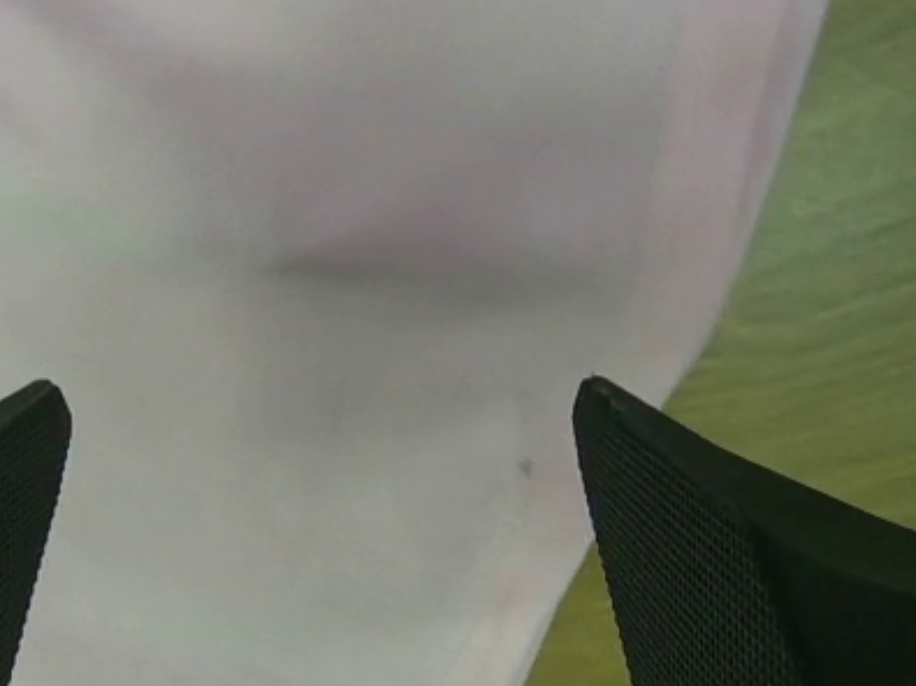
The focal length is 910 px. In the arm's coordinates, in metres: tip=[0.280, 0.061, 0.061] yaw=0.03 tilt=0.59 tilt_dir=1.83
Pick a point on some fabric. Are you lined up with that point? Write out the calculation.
Fabric: at (295, 89)
Where the gripper would land: (357, 307)
Gap right in the picture ≈ -0.012 m
Gap up in the picture ≈ 0.046 m
Picture right, in the arm's axes = (cos(yaw), sin(yaw)) = (cos(0.03), sin(0.03)) = (1.000, 0.030)
Picture up, in the arm's axes = (-sin(yaw), cos(yaw)) = (-0.030, 1.000)
Move = gap right * picture right + gap up * picture up = -0.012 * (1.000, 0.030) + 0.046 * (-0.030, 1.000) = (-0.013, 0.046) m
New position = tip + move = (0.280, 0.061) + (-0.013, 0.046) = (0.267, 0.107) m
Length of the move = sqrt((-0.013)^2 + 0.046^2) = 0.048 m
Lined up (within 0.02 m)? 0.048 >= 0.02, so no
